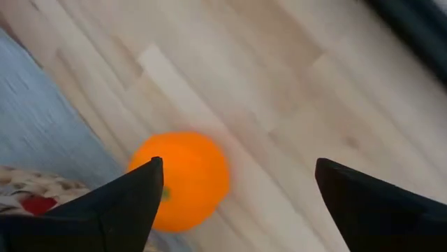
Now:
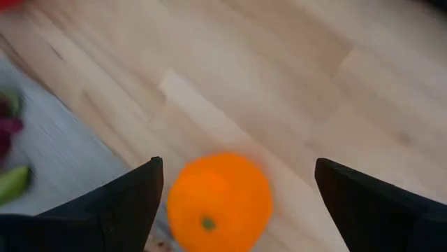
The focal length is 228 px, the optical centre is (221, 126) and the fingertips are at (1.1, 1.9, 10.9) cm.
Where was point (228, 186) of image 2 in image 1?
[189, 160]
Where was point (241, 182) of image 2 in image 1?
[202, 159]
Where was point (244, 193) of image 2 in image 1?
[204, 169]
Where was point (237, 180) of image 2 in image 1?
[198, 157]
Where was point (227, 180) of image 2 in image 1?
[189, 156]
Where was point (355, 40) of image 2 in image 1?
[326, 47]
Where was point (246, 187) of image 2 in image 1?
[207, 164]
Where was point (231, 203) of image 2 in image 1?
[191, 176]
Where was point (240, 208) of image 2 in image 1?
[198, 182]
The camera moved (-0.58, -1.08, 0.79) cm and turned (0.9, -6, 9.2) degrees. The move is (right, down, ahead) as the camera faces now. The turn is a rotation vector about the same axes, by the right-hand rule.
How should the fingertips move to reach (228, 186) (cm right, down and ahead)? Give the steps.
In image 1: (189, 160)
Lens distortion: small
With the camera's turn undone = (189, 160) rotated by (-0.9, 6, -9.2) degrees = (219, 166)
Shift in y = 166 - 186 = -20 px
Pixels from centre = 166 - 126 = 40 px
Depth = (focal length * move down - pixels from centre * move ahead) / shift = (228 * (-1.08) - 40 * 0.79) / (-20) = (-246.24 - 31.6) / (-20) = -277.84 / (-20) = 13.9 cm
Right of the camera = (x - centre x) * depth / focal length = (228 - 221) * 13.9 / 228 = 0.4 cm
Down from the camera = (y - centre y) * depth / focal length = (186 - 126) * 13.9 / 228 = 3.7 cm
From the fingertips = (right, down, depth) - fingertips = (0.4, 3.7, 13.9) - (1.1, 1.9, 10.9) = (-0.7, 1.8, 3.0) cm
If I closed now, would that point be between the fingertips? no
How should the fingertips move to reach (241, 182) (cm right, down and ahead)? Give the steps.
In image 1: (202, 159)
Lens distortion: small
With the camera's turn undone = (202, 159) rotated by (-0.9, 6, -9.2) degrees = (232, 163)
Shift in y = 163 - 182 = -19 px
Pixels from centre = 163 - 126 = 37 px
Depth = (focal length * move down - pixels from centre * move ahead) / shift = (228 * (-1.08) - 37 * 0.79) / (-19) = (-246.24 - 29.23) / (-19) = -275.47 / (-19) = 14.5 cm
Right of the camera = (x - centre x) * depth / focal length = (241 - 221) * 14.5 / 228 = 1.3 cm
Down from the camera = (y - centre y) * depth / focal length = (182 - 126) * 14.5 / 228 = 3.6 cm
From the fingertips = (right, down, depth) - fingertips = (1.3, 3.6, 14.5) - (1.1, 1.9, 10.9) = (0.2, 1.7, 3.6) cm
If I closed now, would that point be between the fingertips? no
